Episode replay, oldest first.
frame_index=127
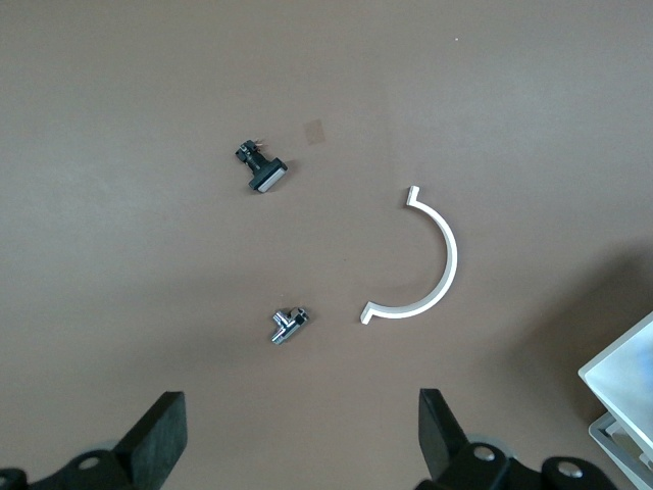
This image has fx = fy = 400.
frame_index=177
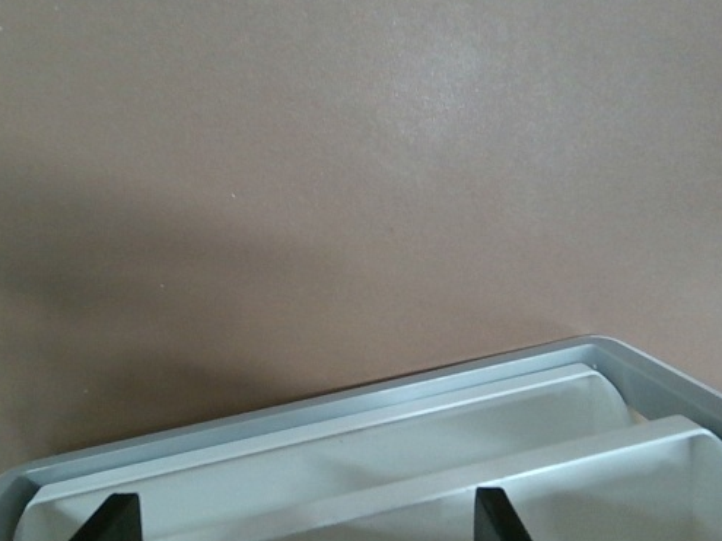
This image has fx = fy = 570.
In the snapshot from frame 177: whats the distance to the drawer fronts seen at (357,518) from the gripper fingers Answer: 15 mm
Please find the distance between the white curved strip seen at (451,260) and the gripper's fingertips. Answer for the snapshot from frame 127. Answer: 402 mm
